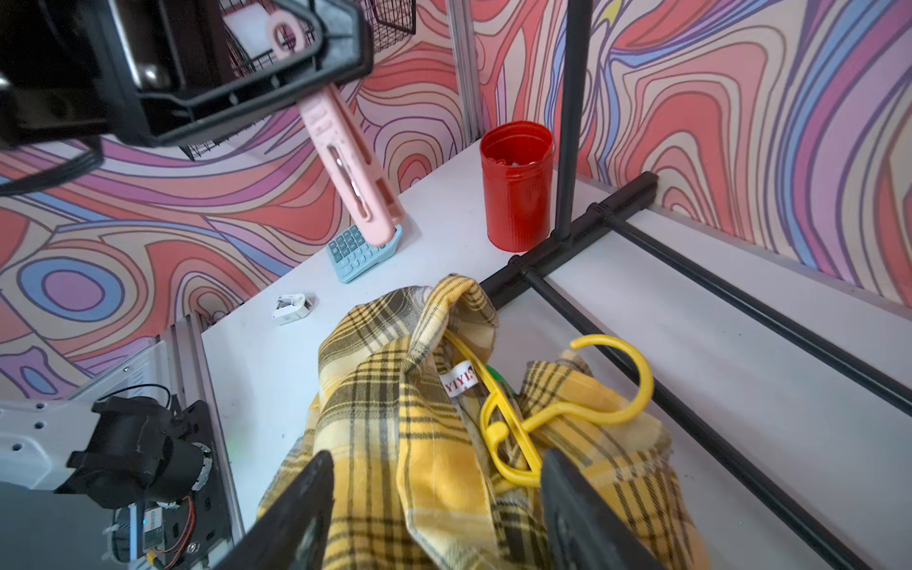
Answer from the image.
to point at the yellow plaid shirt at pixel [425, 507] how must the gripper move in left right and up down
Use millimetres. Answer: 9 mm left and 84 mm down
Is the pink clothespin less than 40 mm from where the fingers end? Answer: no
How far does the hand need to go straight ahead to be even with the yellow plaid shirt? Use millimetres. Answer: 38 mm
